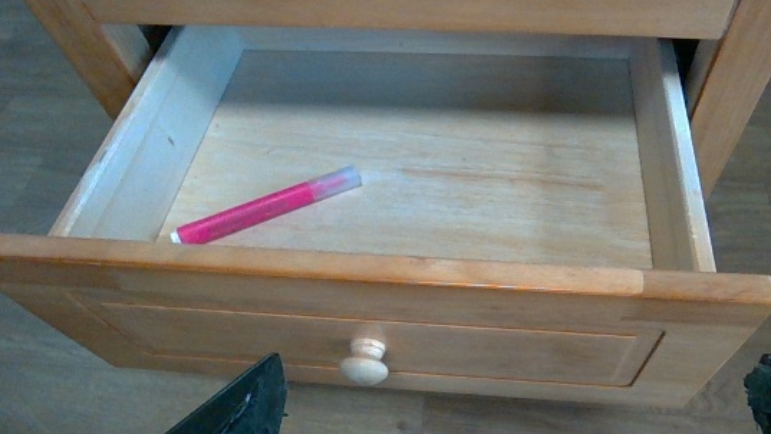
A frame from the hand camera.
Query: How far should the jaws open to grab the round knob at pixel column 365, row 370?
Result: Probably around 1.9 cm.
